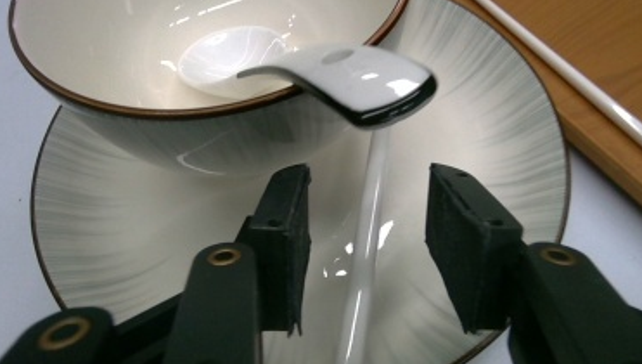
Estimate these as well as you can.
The camera's distance to the spot at pixel (487, 210) comes out to 7 cm.
The camera is separated from the spot at pixel (637, 224) by 14 cm.
Of the two, the spot at pixel (509, 255) and the spot at pixel (594, 28), the farther is the spot at pixel (594, 28).
From the lens, the spot at pixel (353, 45) is about 7 cm away.
The spot at pixel (300, 4) appears at a camera distance of 15 cm.
The distance from the spot at pixel (353, 45) to the spot at pixel (487, 210) is 4 cm.
